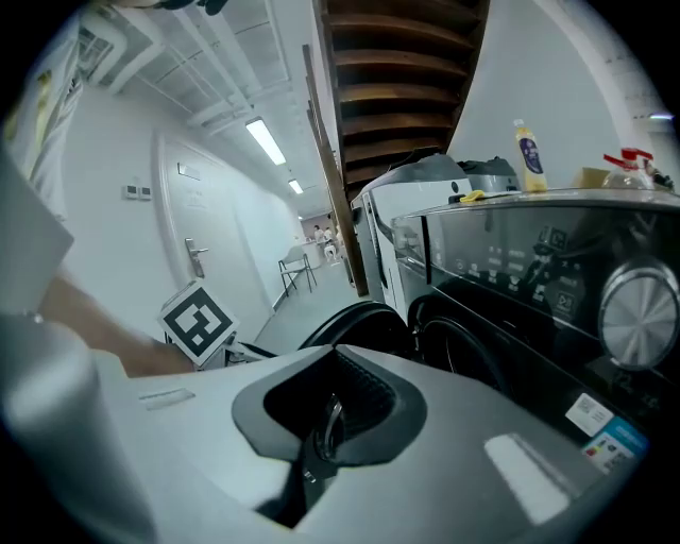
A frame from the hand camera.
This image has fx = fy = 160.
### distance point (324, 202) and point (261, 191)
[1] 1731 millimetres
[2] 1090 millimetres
[1]

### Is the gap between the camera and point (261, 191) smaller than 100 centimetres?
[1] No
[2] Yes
[1]

